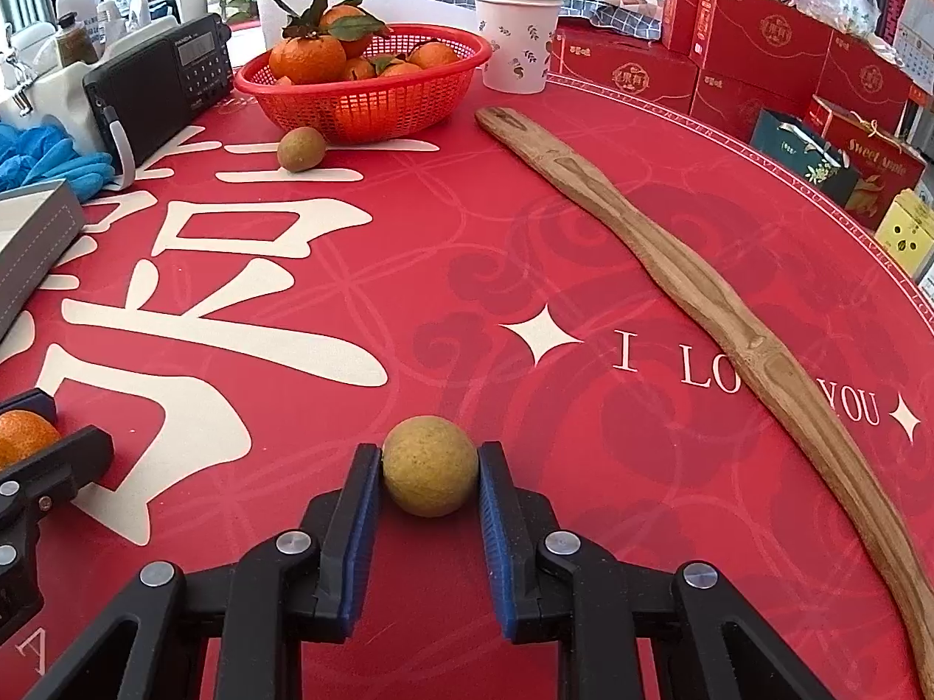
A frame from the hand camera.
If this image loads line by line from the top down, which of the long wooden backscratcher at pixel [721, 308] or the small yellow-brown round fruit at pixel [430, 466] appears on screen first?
the long wooden backscratcher

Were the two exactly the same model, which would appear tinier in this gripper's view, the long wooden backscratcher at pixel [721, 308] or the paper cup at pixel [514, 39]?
the paper cup

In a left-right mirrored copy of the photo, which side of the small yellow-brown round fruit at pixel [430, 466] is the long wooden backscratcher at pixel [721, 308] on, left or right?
left

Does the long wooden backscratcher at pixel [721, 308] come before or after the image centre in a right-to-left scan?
before

